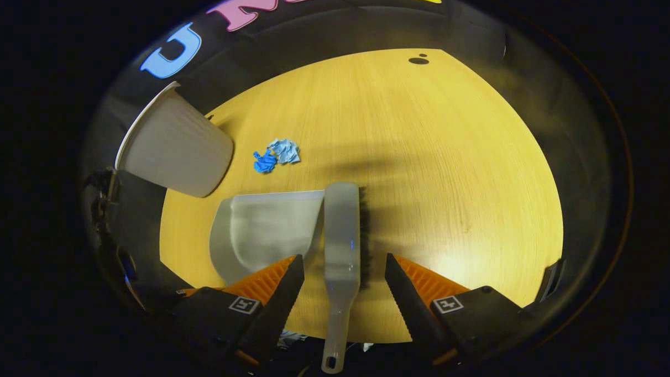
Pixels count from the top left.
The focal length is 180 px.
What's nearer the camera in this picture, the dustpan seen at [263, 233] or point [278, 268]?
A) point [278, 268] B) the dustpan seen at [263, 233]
A
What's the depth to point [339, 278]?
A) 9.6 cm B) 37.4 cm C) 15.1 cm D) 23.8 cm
C
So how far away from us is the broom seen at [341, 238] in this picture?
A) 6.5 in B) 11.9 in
A
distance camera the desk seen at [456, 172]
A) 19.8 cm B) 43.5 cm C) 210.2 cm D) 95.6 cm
A
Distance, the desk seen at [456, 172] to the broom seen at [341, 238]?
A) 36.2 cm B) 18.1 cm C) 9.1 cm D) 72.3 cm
B
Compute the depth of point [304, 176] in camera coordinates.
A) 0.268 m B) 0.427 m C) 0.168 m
A
